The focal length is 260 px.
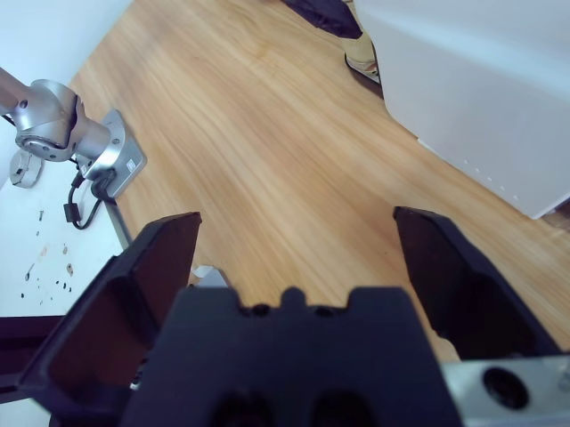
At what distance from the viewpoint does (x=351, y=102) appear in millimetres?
320

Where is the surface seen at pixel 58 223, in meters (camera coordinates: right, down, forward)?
(-0.494, -0.005, 0.551)

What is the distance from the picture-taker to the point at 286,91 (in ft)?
1.20

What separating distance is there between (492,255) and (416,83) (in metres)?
0.16

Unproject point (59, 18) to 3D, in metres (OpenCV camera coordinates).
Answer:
(-0.572, -0.512, 0.614)

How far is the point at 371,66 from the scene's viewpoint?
290 millimetres

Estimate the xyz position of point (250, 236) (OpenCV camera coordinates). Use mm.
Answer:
(-53, 13, 338)

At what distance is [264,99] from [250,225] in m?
0.19

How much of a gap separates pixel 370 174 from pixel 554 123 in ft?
0.55

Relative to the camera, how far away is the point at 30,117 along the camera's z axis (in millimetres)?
372

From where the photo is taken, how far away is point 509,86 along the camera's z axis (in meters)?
0.14

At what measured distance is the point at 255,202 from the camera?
34.7cm

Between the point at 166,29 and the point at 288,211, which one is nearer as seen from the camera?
the point at 288,211

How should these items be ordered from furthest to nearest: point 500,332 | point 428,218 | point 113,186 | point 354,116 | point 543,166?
point 113,186, point 354,116, point 543,166, point 428,218, point 500,332

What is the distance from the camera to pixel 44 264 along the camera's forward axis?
0.54 metres

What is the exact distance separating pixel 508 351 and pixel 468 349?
0.02 meters

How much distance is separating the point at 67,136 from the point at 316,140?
39.4 cm

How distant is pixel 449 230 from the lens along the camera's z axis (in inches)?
3.48

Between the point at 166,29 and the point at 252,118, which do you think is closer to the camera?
the point at 252,118

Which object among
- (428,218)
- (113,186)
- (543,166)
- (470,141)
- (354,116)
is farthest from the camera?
(113,186)

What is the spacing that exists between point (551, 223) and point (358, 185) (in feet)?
0.55

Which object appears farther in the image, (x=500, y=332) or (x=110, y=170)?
(x=110, y=170)

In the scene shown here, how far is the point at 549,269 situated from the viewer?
0.688 feet
